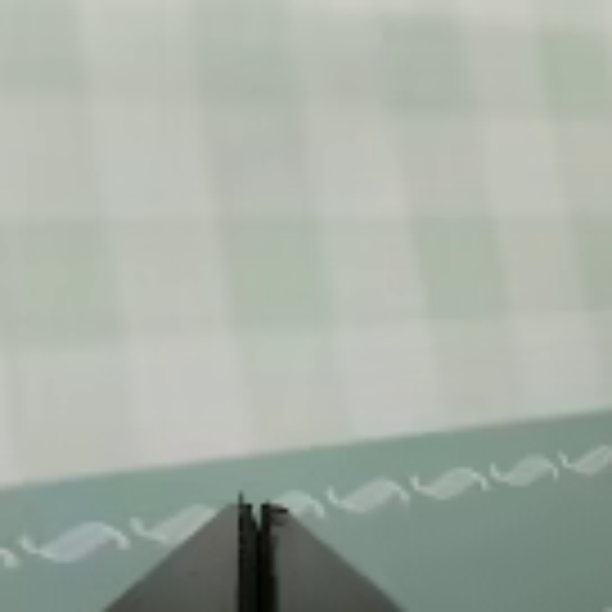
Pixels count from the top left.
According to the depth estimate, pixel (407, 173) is three hundred ninety-three millimetres from the camera.
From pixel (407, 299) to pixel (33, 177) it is one hundred thirty-five millimetres.
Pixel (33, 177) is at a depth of three hundred twenty-six millimetres.
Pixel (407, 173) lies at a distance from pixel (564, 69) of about ninety-four millimetres.
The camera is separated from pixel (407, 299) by three hundred eighty-two millimetres.
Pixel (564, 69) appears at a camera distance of four hundred forty-one millimetres.
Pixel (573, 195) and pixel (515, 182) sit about twenty-nine millimetres from each other.
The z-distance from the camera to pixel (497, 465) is three hundred eighty-five millimetres.
